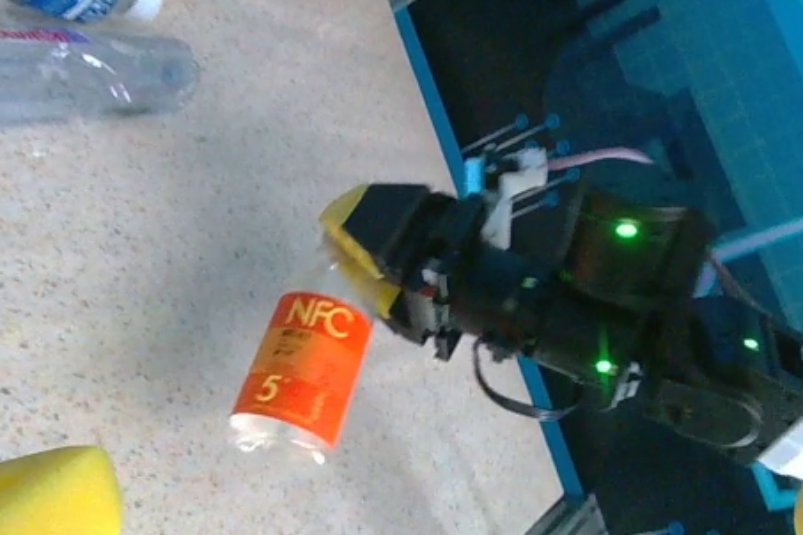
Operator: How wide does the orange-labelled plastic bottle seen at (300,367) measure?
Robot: Roughly 0.056 meters.
